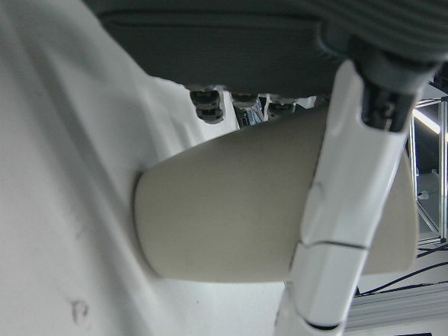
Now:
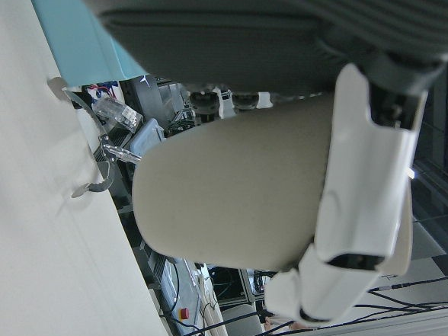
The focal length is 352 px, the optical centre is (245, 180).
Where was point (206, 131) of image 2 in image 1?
moved
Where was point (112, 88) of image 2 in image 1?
hidden
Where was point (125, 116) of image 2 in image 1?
hidden
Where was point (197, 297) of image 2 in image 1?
hidden
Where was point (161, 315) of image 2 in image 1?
hidden
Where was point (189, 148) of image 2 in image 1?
moved
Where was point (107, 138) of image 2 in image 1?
hidden
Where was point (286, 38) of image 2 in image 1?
on the gripper
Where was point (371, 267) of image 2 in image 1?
on the gripper
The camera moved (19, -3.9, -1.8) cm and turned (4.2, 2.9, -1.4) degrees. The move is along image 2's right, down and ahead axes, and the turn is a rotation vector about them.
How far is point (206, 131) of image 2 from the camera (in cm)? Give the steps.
In image 1: it moved, so can't triangulate
Depth ≈ 11.9 cm
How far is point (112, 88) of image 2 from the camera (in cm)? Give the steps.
In image 1: hidden, so can't triangulate
Depth ≈ 85.2 cm
